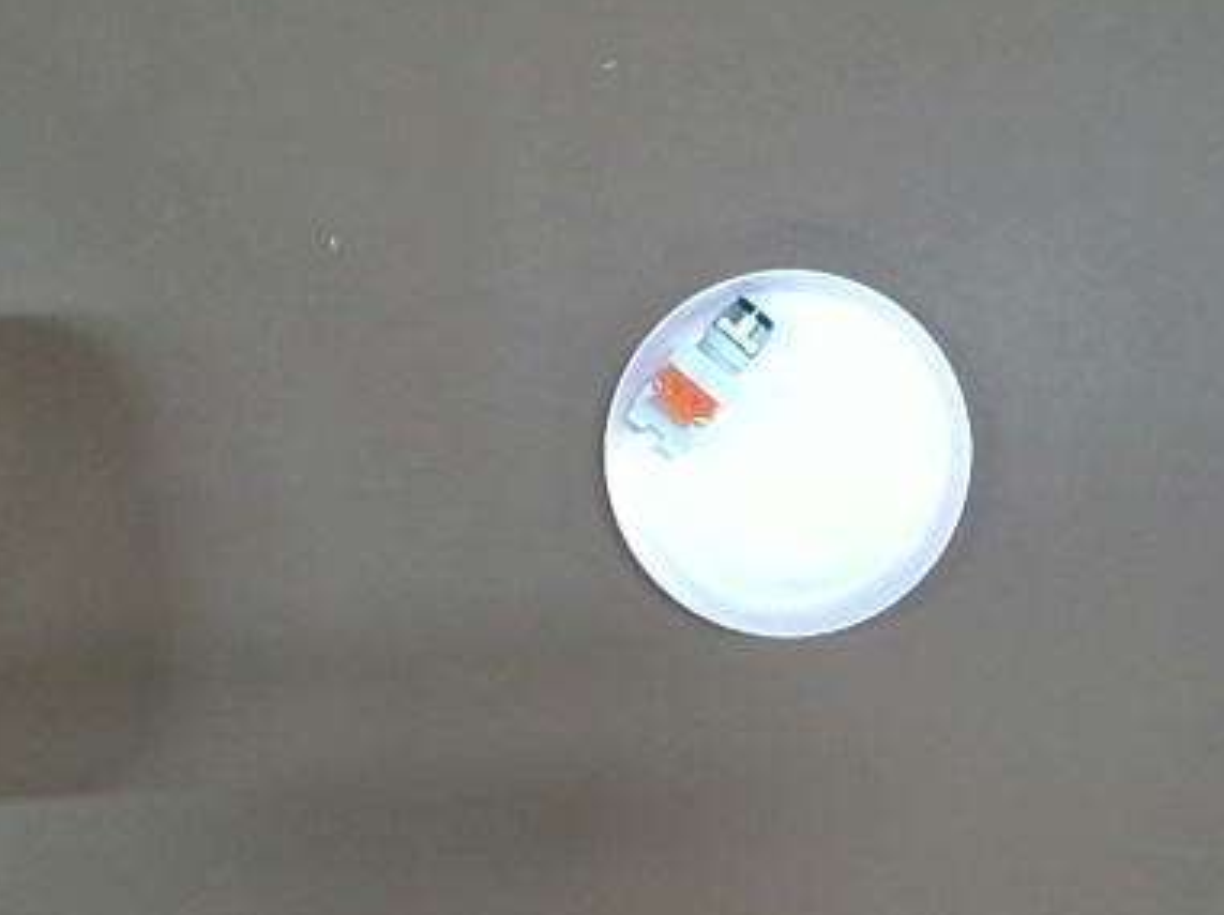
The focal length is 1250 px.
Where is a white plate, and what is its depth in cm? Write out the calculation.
Location: (811, 505)
Edges: (658, 584), (917, 325)
Apparent size = sqrt((917 - 658)^2 + (584 - 325)^2) = 366 px
True size ≈ 18.4 cm
Depth = focal length * true size / apparent size = 1250 * 18.4 / 366 = 62.8 cm
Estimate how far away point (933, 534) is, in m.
0.63
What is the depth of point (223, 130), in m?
0.63
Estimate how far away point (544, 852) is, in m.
0.67
